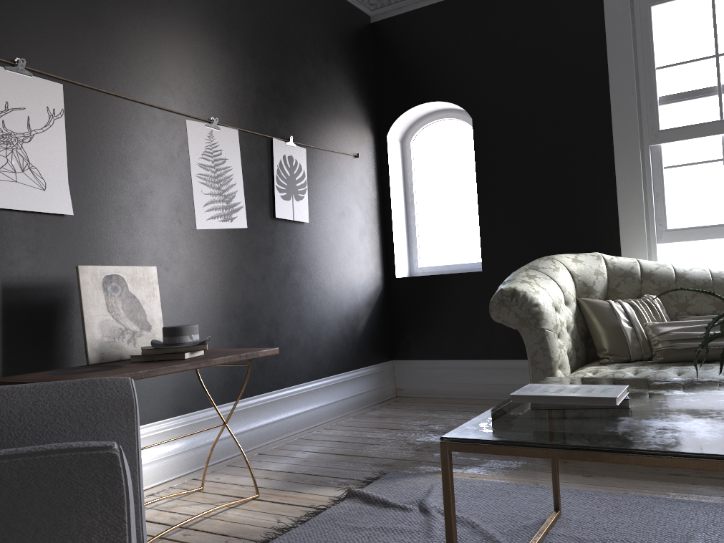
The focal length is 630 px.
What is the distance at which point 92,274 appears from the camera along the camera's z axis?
2848 millimetres

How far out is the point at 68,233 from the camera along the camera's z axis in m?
3.08

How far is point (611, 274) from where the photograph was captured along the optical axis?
13.7ft

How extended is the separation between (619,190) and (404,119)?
2082mm

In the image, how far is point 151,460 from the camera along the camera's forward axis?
3.37 meters

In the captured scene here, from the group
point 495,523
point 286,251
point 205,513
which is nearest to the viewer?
point 495,523

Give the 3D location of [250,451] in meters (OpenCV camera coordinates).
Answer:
(-0.71, 1.14, 4.01)

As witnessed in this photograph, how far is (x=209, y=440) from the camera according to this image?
376 centimetres

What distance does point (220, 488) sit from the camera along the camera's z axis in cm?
325

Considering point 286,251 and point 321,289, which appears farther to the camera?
point 321,289

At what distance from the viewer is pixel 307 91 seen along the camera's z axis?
4965 mm

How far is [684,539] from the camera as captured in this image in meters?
2.24

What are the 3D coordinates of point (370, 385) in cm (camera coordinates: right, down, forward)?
(7, 98, 543)

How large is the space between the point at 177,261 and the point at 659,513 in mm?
2732

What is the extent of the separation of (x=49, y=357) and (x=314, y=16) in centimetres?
344

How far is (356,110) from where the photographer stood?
5.60 meters

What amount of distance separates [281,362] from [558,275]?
76.8 inches

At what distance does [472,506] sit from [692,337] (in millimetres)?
1715

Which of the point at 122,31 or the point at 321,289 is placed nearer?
the point at 122,31

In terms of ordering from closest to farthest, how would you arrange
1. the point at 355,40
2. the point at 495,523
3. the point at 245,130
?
1. the point at 495,523
2. the point at 245,130
3. the point at 355,40

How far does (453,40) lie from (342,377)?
304 cm

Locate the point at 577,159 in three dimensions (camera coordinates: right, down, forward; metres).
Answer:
(1.70, -0.88, 5.01)

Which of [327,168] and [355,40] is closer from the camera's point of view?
[327,168]
